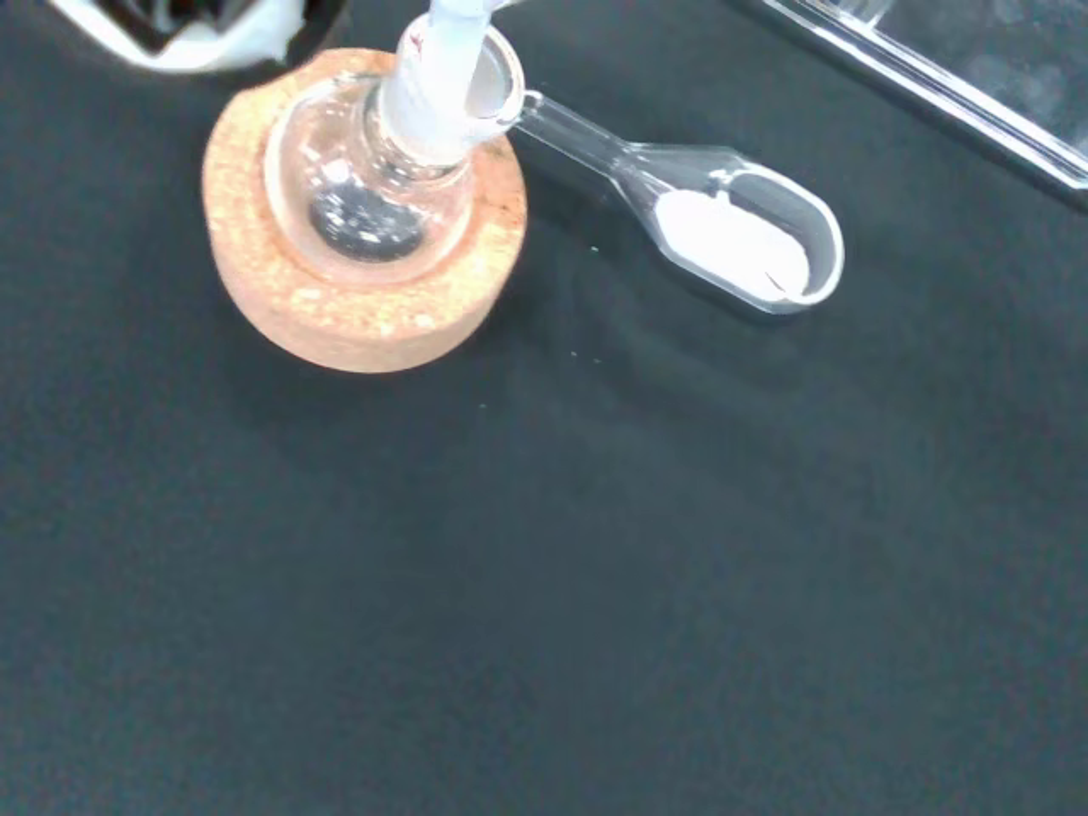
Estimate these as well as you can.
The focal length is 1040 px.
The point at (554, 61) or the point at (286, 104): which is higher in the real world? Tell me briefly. The one that's higher is the point at (286, 104).
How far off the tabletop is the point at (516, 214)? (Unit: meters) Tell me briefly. Relative to the tabletop, the height of the point at (516, 214) is 0.028 m.
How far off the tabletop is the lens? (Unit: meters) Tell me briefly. The camera is 0.267 m above the tabletop.
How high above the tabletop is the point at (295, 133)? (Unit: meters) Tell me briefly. Relative to the tabletop, the height of the point at (295, 133) is 0.037 m.
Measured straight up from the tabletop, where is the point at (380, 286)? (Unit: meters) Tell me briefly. The point at (380, 286) is 0.028 m above the tabletop.
